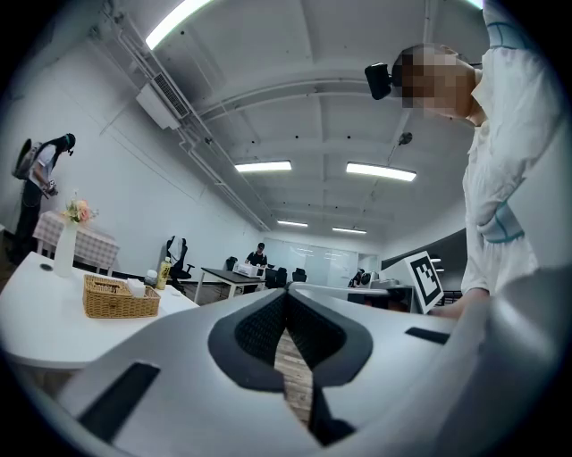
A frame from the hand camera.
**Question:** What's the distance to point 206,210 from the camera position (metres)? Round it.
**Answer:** ~3.43 m

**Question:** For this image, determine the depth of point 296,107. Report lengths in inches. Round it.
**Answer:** ~75 in

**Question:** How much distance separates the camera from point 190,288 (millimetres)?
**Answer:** ~2739 mm

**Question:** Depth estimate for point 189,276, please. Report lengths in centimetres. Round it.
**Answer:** ~236 cm

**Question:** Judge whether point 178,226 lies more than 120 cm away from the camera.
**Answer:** yes

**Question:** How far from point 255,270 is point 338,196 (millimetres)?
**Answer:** ~3540 mm

